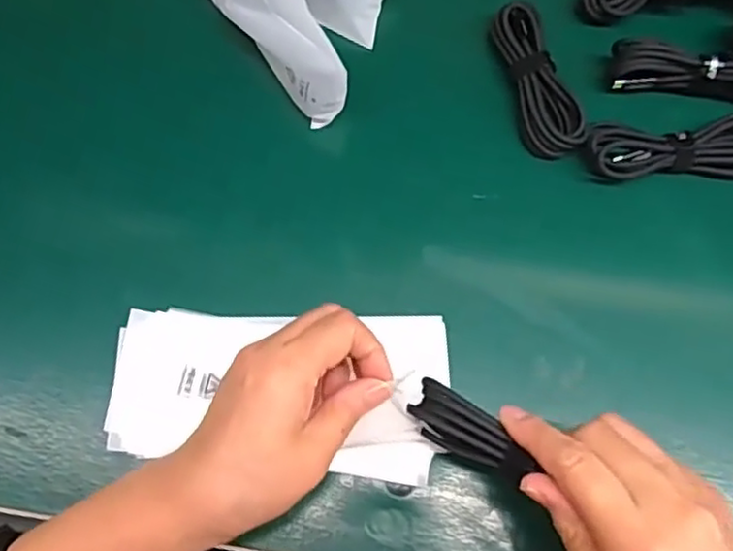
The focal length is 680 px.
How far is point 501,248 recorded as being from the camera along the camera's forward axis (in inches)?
16.21

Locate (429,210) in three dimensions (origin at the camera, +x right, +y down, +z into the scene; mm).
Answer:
(38, -41, 420)

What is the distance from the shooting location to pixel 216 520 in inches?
11.58

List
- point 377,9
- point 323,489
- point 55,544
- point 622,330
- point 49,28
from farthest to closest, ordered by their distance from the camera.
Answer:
point 49,28, point 377,9, point 622,330, point 323,489, point 55,544

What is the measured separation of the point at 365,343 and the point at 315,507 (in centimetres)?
9.4

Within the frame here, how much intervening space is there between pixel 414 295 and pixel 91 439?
0.198 metres

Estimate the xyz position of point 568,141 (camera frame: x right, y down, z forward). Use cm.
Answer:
(12.4, -8.3, 42.2)

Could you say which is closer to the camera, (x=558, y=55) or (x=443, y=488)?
(x=443, y=488)

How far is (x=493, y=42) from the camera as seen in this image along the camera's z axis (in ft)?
1.471

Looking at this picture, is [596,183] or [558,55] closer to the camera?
[596,183]

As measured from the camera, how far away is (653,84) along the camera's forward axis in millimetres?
436

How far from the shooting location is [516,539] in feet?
1.199

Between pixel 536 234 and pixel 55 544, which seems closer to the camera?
pixel 55 544

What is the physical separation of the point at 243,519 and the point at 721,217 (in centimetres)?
32.9

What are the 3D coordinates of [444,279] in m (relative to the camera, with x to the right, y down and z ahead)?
(0.046, 0.002, 0.404)

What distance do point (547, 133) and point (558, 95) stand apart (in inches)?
1.06

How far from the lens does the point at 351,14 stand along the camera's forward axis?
441 millimetres

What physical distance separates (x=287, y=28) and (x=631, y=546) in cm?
33.3

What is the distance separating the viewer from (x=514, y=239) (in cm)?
41.4

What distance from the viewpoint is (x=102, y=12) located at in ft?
3.318

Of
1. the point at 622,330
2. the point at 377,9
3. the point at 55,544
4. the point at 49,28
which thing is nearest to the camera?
the point at 55,544

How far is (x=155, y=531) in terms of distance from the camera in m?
0.293

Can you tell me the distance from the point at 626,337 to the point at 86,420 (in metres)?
0.308
